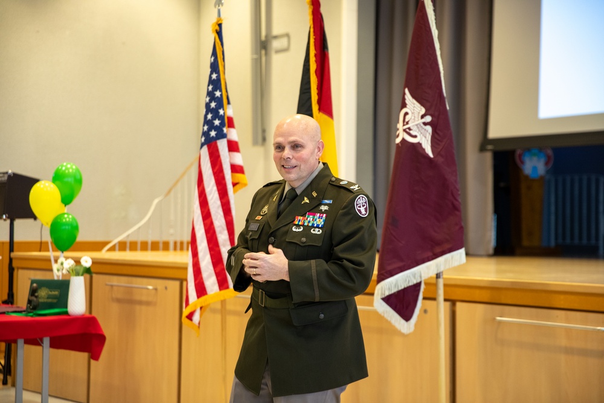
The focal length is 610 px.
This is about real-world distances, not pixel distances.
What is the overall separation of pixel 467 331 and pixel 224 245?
3.86 ft

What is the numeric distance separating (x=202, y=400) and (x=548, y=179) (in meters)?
6.88

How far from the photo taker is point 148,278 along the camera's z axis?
356 centimetres

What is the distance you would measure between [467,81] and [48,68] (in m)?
3.70

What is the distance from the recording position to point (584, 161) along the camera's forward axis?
28.6 ft

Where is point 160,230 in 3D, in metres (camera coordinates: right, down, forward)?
(-1.37, 0.28, 5.88)

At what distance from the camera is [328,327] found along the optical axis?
1.73 m

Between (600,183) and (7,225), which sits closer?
(7,225)

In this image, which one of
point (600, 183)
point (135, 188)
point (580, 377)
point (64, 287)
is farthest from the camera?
point (600, 183)

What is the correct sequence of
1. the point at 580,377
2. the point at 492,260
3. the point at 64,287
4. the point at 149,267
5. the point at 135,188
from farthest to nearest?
1. the point at 135,188
2. the point at 492,260
3. the point at 149,267
4. the point at 64,287
5. the point at 580,377

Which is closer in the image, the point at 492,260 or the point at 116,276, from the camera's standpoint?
the point at 116,276

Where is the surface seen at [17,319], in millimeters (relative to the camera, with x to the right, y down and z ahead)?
(-1253, 521, 2664)

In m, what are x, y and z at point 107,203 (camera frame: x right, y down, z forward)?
(-1.84, 0.02, 5.71)

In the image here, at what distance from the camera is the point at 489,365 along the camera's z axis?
2445 mm

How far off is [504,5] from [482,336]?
3526 millimetres

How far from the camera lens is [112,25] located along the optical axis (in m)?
5.79

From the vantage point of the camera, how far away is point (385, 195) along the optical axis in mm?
5926

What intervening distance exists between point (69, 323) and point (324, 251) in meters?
1.64

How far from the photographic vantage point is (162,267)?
137 inches

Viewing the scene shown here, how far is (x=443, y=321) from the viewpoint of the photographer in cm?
239

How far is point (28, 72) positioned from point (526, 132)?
4.23m

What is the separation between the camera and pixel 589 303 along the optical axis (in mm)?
2252

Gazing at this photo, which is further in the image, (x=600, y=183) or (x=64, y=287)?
(x=600, y=183)
